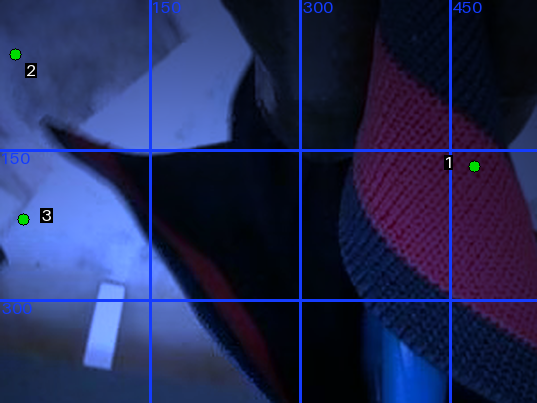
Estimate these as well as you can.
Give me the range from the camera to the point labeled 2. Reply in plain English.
That's 88.8 centimetres.
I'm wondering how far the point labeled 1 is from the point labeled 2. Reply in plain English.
90.3 centimetres or so.
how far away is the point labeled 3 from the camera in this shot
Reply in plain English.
Somewhere near 107.6 centimetres.
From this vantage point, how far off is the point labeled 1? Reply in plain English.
5.8 centimetres, roughly.
